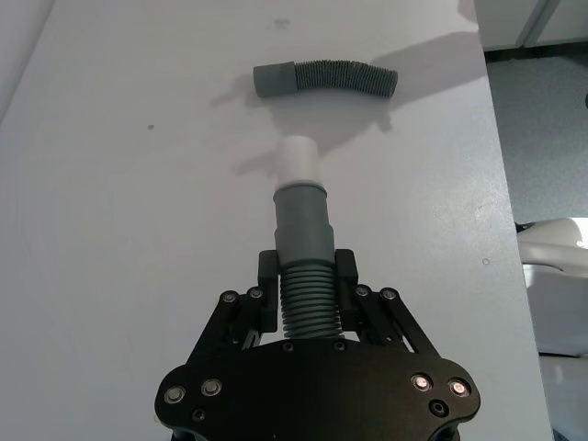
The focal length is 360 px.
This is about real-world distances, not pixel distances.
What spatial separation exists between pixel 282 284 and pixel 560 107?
1.263 metres

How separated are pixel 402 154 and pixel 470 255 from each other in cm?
9.8

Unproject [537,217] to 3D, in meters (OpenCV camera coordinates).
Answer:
(0.621, -0.012, 0.909)

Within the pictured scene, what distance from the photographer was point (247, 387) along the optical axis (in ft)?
0.325

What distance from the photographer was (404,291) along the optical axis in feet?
0.828

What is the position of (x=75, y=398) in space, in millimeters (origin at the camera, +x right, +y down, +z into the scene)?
(-132, 107, 217)

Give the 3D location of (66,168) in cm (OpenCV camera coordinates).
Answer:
(-18.5, -4.4, 29.3)

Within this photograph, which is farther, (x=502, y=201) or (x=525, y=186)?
(x=525, y=186)

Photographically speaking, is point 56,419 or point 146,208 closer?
point 56,419

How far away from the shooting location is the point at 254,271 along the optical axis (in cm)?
25.7

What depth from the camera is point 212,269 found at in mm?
257

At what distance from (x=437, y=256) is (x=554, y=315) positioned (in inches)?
14.07

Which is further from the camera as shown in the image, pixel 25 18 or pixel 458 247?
pixel 25 18

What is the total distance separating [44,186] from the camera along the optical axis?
28.5cm

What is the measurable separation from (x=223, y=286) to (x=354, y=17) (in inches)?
12.21

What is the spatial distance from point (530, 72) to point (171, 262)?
1.305 meters

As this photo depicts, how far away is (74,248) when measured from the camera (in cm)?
26.2

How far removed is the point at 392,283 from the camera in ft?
0.836

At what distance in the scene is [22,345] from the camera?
0.758 ft

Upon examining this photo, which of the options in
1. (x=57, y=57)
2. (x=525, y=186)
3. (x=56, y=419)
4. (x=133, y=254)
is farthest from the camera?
(x=525, y=186)

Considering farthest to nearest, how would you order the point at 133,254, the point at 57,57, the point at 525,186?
1. the point at 525,186
2. the point at 57,57
3. the point at 133,254

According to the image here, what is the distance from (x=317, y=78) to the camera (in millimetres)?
313

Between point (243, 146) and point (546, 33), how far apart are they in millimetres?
1164
